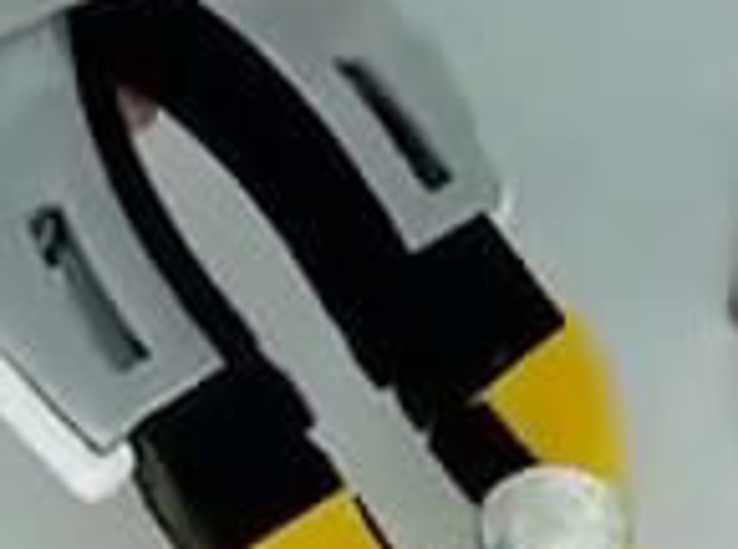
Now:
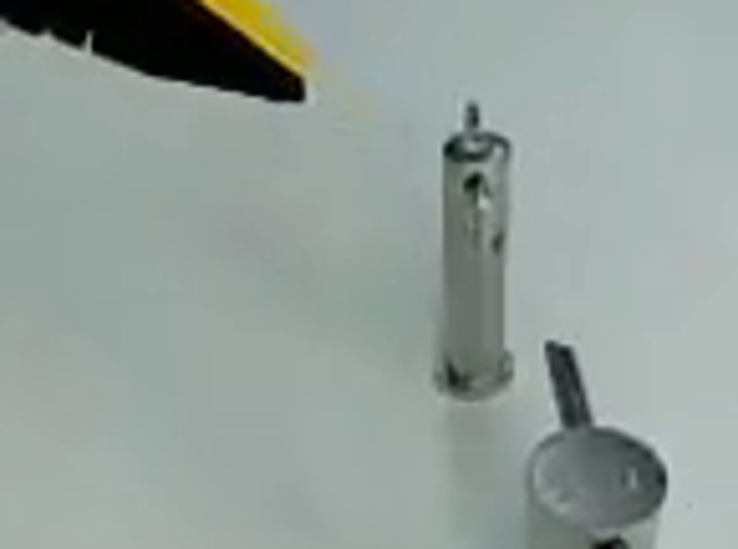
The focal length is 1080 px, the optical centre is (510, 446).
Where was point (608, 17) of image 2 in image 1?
out of view
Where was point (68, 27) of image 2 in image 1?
moved
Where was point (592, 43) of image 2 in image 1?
out of view
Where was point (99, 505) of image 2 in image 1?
hidden
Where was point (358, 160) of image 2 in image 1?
[663, 93]
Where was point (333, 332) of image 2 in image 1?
[631, 253]
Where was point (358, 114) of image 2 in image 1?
[674, 43]
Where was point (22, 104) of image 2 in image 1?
out of view
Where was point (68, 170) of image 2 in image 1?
hidden
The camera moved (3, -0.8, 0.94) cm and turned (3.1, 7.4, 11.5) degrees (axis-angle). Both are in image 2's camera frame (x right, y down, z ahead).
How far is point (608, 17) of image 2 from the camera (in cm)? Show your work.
Same point in image 1: out of view, so can't triangulate
Depth ≈ 38.4 cm
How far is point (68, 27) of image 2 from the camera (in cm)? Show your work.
Same point in image 1: it moved, so can't triangulate
Depth ≈ 18.8 cm
